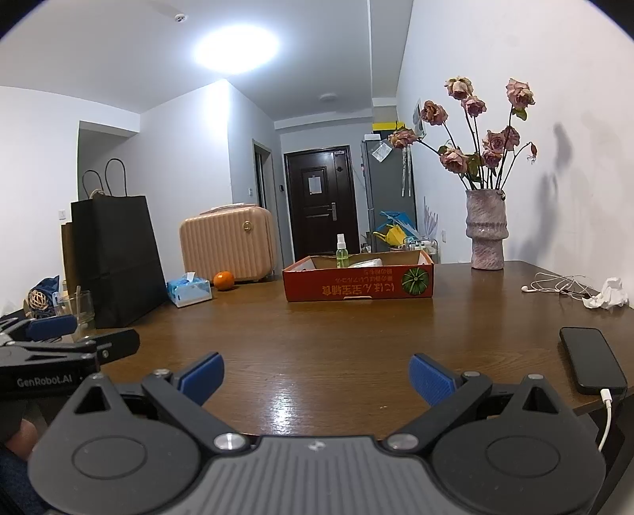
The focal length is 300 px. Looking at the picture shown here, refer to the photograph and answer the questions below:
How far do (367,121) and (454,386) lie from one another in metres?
5.397

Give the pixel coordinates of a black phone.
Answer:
(592, 358)

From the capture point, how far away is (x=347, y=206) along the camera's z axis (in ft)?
16.650

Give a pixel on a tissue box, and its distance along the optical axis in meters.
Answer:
(189, 291), 0.729 meters

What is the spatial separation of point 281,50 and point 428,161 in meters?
1.897

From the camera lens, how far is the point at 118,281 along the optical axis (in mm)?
585

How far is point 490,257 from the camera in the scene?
2.508ft

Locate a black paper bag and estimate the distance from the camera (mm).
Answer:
(117, 257), 591 mm

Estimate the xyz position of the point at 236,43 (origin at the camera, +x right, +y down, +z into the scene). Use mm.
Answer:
(-779, -2307, 2043)

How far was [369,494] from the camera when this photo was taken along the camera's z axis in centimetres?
4.3

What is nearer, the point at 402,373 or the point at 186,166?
the point at 402,373

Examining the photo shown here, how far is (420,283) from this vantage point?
0.588m

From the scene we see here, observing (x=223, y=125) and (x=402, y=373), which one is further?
(x=223, y=125)

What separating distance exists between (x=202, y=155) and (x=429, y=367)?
11.479ft

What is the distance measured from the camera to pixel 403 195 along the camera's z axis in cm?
322.1

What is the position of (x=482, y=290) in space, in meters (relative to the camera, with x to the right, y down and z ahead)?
(0.373, 0.013, 0.596)

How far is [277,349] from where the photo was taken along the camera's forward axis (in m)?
0.431

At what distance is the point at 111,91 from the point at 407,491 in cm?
384.2

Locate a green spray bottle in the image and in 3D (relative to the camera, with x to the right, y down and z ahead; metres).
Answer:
(341, 251), at (0.065, -0.090, 0.803)

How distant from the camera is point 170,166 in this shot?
304.0 cm

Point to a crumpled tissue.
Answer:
(608, 293)

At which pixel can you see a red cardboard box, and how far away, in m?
(356, 287), 0.624 m

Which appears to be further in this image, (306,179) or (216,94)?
(306,179)
